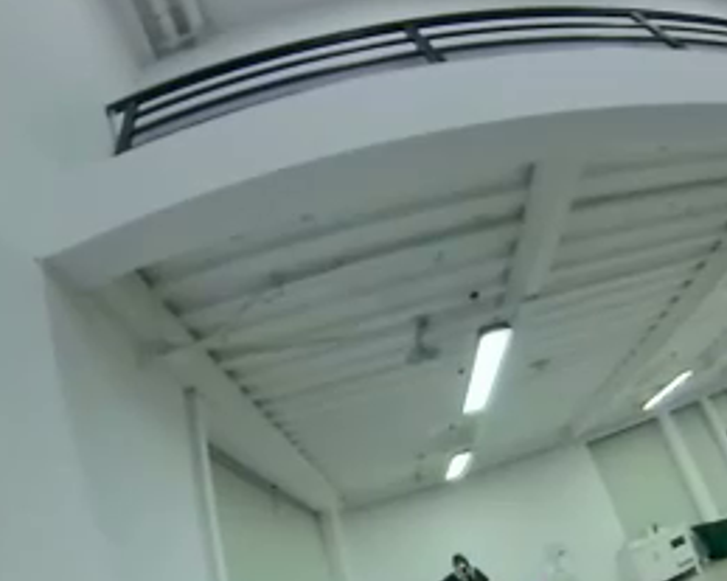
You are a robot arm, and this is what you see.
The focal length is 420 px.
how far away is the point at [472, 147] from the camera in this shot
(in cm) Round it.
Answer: 150 centimetres.
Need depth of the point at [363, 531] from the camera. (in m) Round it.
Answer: 5.27 metres.
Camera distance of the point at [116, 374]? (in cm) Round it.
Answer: 160 centimetres.
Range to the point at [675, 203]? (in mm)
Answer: 2371 millimetres.
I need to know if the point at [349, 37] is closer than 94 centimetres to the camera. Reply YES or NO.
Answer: NO.
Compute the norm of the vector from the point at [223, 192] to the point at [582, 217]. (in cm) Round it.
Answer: 194 centimetres.
